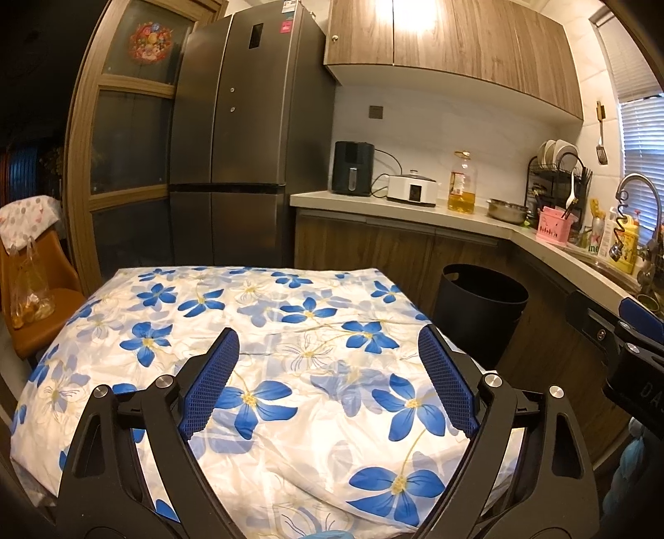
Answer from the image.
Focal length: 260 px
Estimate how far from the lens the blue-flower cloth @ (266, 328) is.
39.7 cm.
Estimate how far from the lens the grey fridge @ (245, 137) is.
92.7 cm.
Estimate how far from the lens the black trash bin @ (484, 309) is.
40.8 cm.
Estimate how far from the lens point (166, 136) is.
110.7 cm.
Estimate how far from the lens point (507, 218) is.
110.7 cm.
